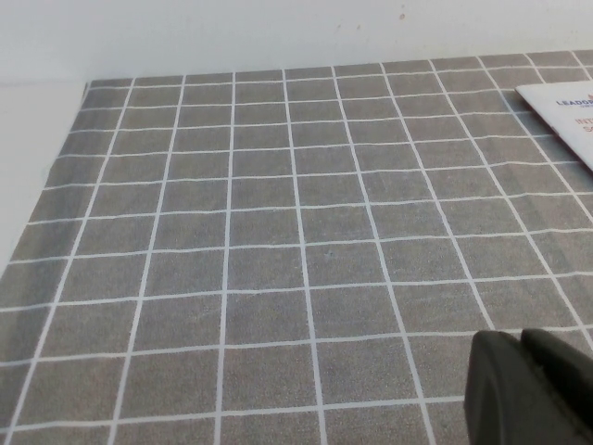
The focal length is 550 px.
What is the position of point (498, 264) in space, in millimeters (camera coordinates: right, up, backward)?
(122, -24, -342)

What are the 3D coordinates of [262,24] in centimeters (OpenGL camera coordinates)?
(-3.4, 19.1, -53.2)

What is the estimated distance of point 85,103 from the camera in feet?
1.700

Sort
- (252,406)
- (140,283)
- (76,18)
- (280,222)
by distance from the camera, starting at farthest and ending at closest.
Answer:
(76,18), (280,222), (140,283), (252,406)

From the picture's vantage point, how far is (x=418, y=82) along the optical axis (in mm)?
535

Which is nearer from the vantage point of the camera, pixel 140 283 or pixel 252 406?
pixel 252 406

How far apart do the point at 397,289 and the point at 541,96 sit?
0.279 metres

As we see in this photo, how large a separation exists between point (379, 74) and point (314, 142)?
5.46 inches

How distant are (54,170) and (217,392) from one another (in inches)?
9.86

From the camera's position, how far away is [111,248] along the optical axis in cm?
36.3

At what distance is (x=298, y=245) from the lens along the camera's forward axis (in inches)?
14.20

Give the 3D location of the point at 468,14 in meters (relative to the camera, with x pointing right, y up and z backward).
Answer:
(0.165, 0.204, -0.543)

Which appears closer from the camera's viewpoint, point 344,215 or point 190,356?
point 190,356

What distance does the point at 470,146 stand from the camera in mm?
445

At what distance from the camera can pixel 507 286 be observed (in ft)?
1.074

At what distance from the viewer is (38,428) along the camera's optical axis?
10.44 inches

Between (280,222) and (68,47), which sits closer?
(280,222)

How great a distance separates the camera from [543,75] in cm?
53.5

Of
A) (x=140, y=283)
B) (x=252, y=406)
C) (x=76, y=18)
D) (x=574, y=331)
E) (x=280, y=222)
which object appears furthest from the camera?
(x=76, y=18)

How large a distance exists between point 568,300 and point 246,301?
18.3cm

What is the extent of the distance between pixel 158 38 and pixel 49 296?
299mm

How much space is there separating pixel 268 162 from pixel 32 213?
0.173m

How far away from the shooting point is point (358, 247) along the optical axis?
0.356m
